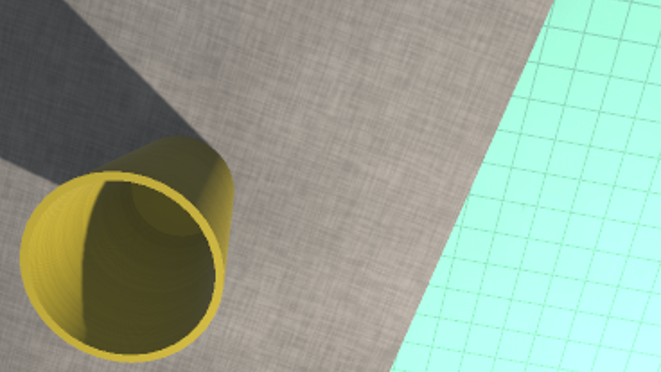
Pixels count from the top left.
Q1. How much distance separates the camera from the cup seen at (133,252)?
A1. 0.342 m

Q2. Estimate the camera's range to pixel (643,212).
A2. 0.365 m

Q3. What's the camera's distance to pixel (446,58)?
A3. 0.347 m

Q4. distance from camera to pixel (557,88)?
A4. 0.351 m

